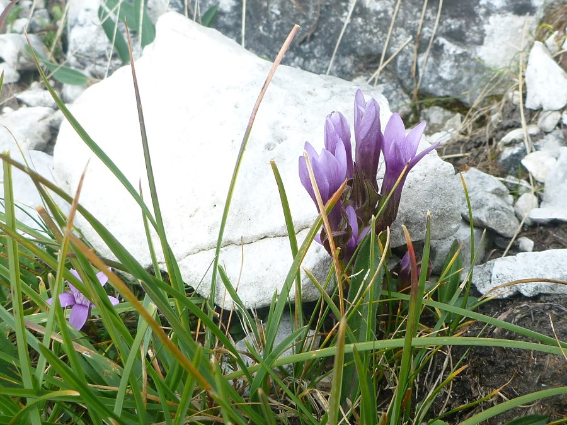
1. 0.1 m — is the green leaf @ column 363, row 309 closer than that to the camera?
No.
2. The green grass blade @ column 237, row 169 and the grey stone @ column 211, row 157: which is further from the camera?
The grey stone.
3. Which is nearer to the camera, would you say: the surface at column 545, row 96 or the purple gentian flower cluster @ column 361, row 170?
The purple gentian flower cluster @ column 361, row 170.
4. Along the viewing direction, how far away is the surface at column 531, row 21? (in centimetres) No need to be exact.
41 cm.
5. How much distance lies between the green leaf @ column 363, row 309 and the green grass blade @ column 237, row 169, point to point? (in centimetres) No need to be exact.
6 cm.
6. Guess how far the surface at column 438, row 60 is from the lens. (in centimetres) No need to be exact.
42 cm.
